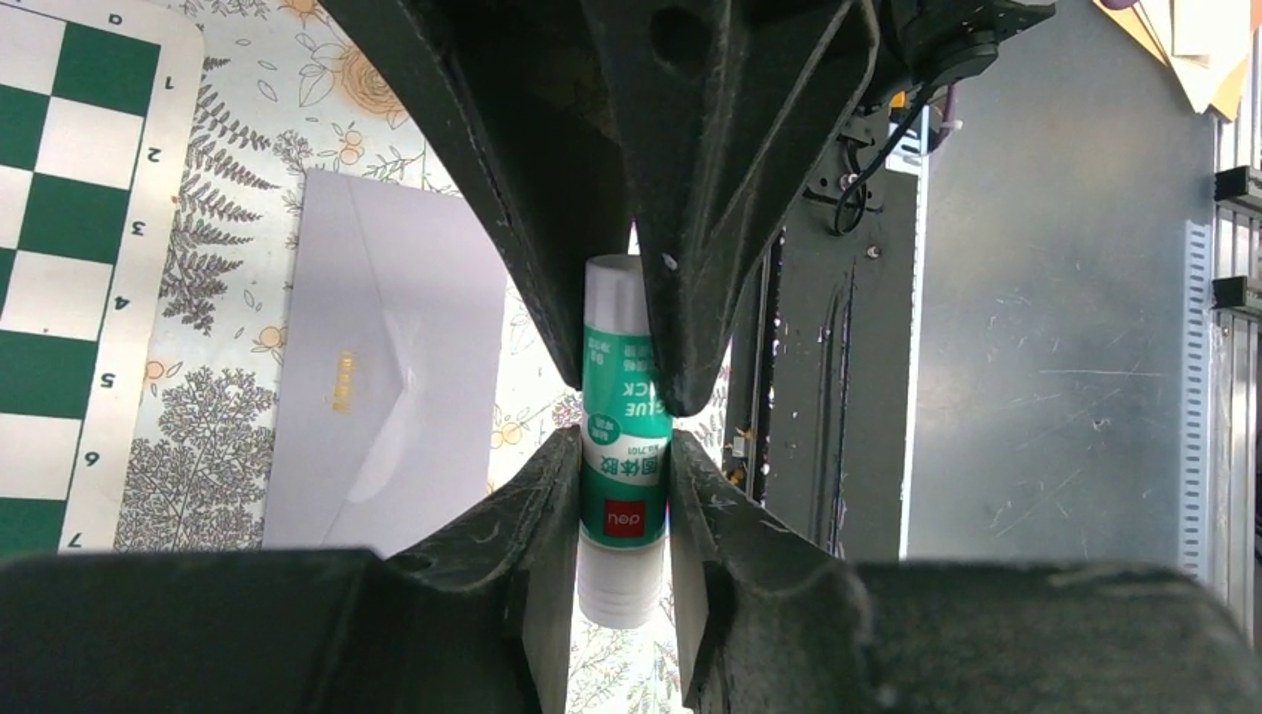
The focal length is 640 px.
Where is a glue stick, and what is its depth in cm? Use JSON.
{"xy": [624, 412], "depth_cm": 12.6}
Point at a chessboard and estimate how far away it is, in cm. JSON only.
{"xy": [98, 58], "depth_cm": 30.3}
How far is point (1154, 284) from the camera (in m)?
0.598
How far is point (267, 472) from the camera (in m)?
0.323
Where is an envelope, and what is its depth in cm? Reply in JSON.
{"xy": [401, 278], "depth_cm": 35.0}
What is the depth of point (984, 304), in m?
0.513
